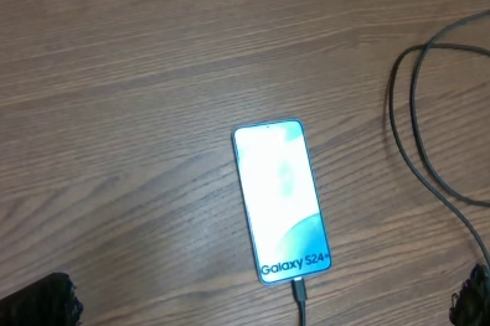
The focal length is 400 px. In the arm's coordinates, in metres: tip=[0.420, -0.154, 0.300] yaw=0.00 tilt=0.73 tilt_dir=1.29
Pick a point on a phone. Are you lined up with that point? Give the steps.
Phone: pixel (271, 151)
Where the gripper would land if it went straight down: (195, 262)
Gap right in the picture: about 0.069 m
Gap up in the picture: about 0.111 m
Picture right, in the arm's axes = (cos(yaw), sin(yaw)) = (cos(0.00), sin(0.00)) = (1.000, 0.000)
Picture up, in the arm's axes = (-sin(yaw), cos(yaw)) = (0.000, 1.000)
Move = gap right * picture right + gap up * picture up = 0.069 * (1.000, 0.000) + 0.111 * (0.000, 1.000) = (0.069, 0.111) m
Goal = tip + move = (0.420, -0.154) + (0.069, 0.111) = (0.489, -0.043) m
Distance to move = sqrt(0.069^2 + 0.111^2) = 0.131 m
Lined up (within 0.02 m)? 0.131 >= 0.02, so no
